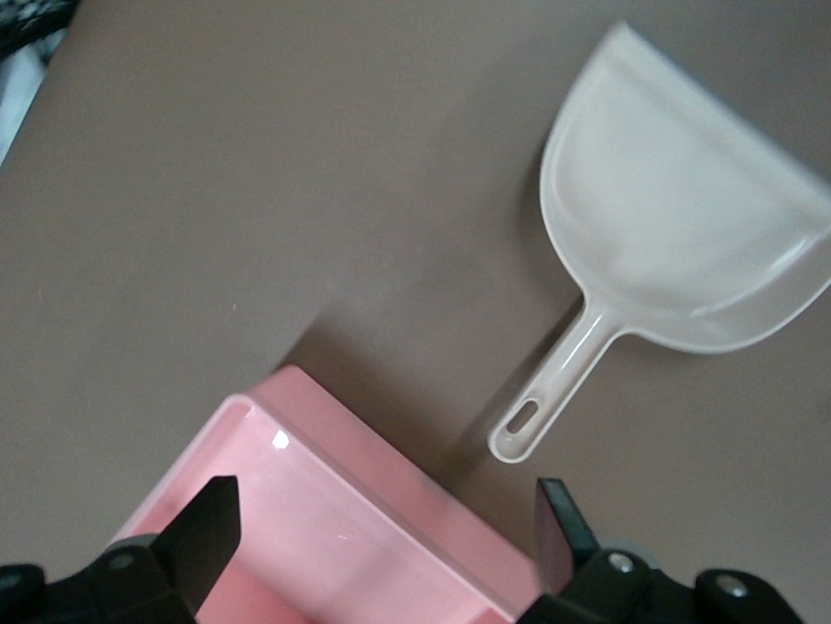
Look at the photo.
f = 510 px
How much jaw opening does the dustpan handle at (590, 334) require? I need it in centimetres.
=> 3.2 centimetres
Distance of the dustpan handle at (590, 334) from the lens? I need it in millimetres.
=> 363 millimetres
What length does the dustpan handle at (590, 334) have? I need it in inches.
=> 5.2 inches
